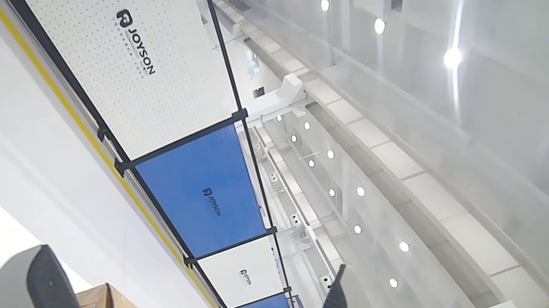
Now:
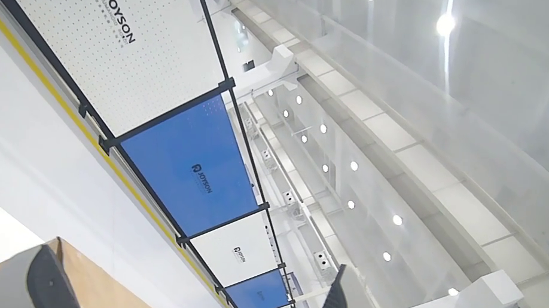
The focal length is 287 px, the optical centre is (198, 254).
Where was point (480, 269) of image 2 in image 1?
[488, 299]
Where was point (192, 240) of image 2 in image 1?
[200, 261]
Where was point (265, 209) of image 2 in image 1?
[273, 233]
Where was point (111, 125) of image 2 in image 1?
[127, 149]
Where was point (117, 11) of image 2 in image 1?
[139, 45]
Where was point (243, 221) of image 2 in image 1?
[251, 244]
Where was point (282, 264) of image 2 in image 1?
[288, 288]
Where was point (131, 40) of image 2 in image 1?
[152, 72]
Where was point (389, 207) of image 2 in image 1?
[395, 233]
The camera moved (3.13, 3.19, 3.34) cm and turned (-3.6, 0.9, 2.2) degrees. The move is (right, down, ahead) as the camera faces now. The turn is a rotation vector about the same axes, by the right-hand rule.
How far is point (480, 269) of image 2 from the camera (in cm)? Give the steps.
In image 1: (488, 299)
Lens distortion: too large to triangulate
Depth ≈ 702.0 cm
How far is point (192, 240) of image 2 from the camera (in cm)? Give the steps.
In image 1: (200, 261)
Lens distortion: small
Without the rotation = (200, 261) rotated by (3.6, -0.9, -2.2) degrees = (195, 243)
Parallax in x = 195 − 192 = 3 px, too small to triangulate
Depth ≈ 367.6 cm
